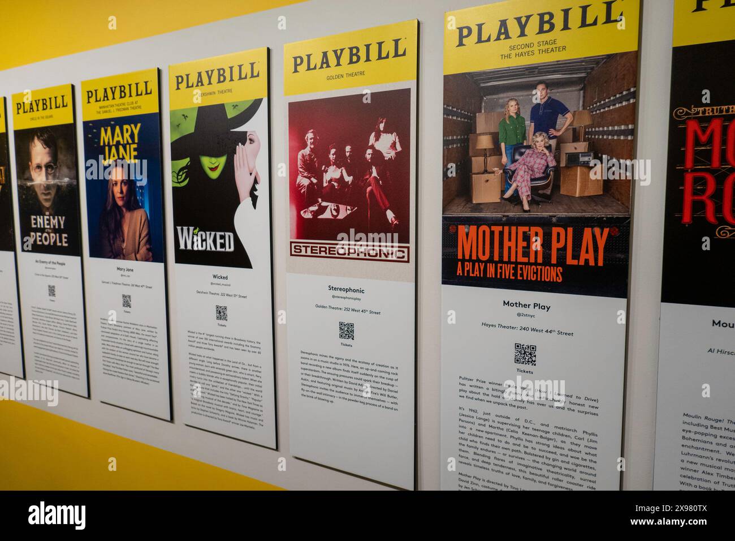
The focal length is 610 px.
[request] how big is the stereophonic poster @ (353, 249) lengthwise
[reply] 0.98 m
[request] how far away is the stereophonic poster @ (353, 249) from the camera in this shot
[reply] 1.36 m
